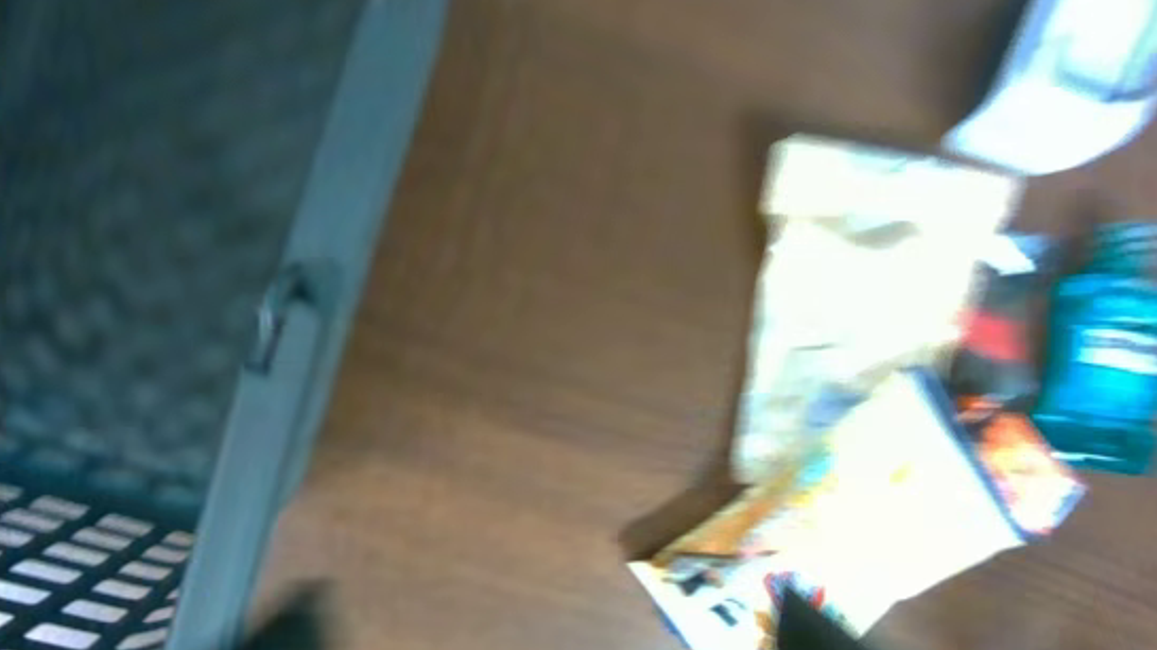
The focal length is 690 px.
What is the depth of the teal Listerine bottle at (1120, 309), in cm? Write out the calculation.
Actual span ≈ 17.2 cm
Opposite edges: (1093, 465), (1136, 222)
Span in pixels = √((1136 - 1093)² + (465 - 222)²) = 247 px
Depth = focal length × actual span / span in pixels = 690 × 17.2 / 247 = 48.0 cm
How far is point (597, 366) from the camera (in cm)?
45.4
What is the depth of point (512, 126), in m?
0.451
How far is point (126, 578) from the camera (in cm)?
31.2
